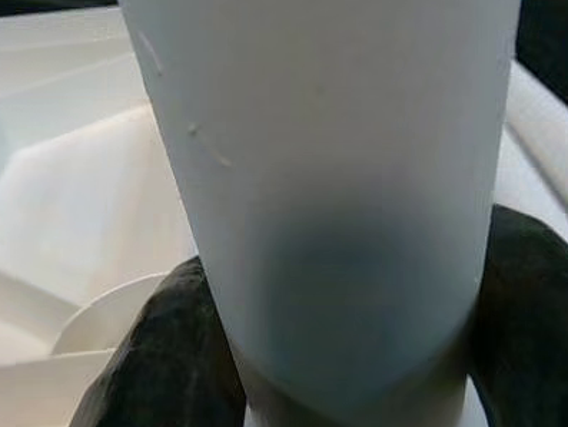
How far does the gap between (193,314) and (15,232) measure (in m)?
0.220

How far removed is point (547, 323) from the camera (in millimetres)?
62

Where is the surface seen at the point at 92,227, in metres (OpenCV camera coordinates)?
(-0.088, 0.006, 0.268)

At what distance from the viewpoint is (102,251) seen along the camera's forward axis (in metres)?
0.254

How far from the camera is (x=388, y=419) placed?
0.235 feet

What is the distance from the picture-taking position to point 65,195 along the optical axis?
0.286m

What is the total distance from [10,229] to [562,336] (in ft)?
0.828

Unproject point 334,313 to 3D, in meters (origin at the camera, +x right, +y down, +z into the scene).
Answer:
(0.005, 0.010, 0.061)

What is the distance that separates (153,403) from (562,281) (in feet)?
0.151

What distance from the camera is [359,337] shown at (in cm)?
6.3

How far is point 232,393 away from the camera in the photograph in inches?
2.87

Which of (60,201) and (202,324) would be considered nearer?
(202,324)

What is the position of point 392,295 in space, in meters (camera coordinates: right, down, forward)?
(0.011, 0.008, 0.060)

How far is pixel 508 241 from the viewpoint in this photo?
0.071 metres

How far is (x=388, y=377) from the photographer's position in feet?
0.220

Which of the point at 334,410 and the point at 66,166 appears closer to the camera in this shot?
the point at 334,410

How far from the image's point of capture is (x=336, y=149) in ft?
0.172

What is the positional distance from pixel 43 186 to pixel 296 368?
0.842 feet

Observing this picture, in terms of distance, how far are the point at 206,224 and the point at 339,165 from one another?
17mm

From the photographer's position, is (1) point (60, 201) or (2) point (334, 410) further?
(1) point (60, 201)

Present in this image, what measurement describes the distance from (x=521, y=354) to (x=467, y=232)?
15mm
